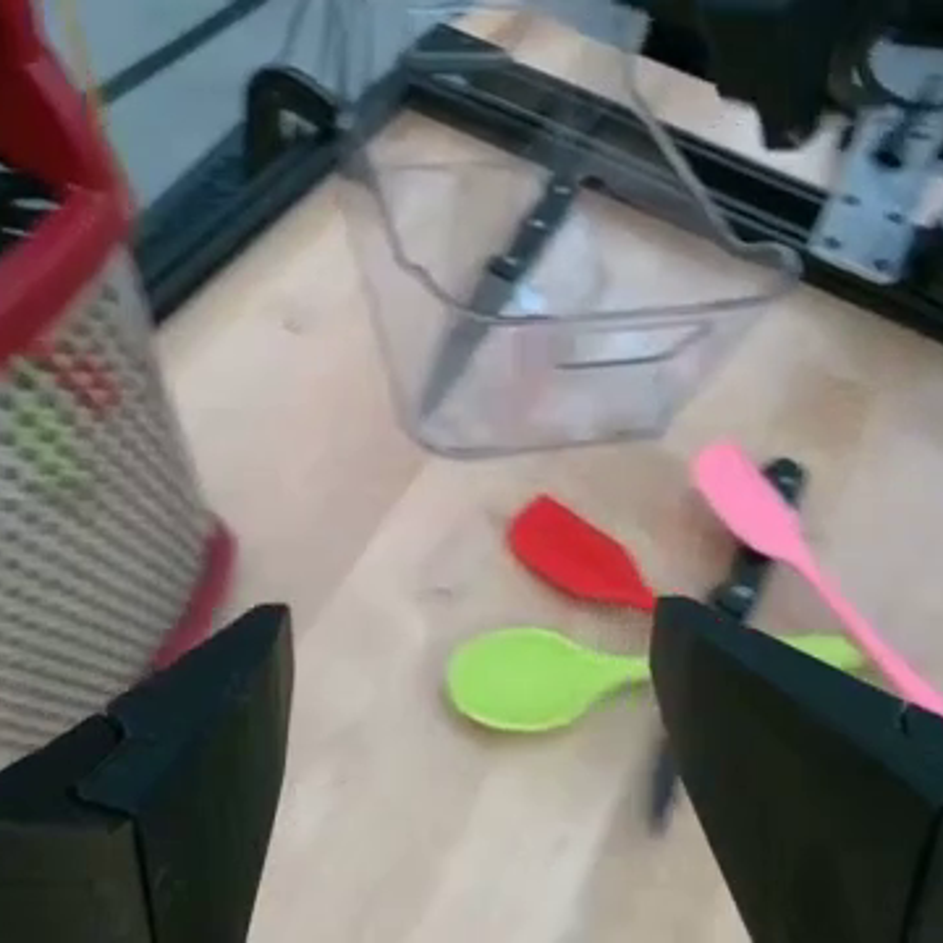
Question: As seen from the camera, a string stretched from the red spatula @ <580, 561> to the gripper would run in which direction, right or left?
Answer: left

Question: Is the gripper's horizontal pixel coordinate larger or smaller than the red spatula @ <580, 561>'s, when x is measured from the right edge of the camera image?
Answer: larger

